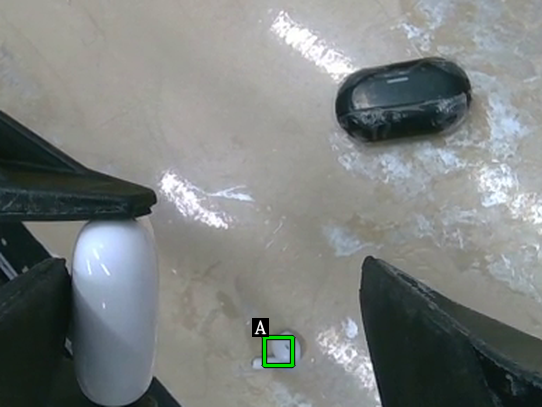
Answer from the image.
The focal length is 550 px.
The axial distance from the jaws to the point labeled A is two inches.
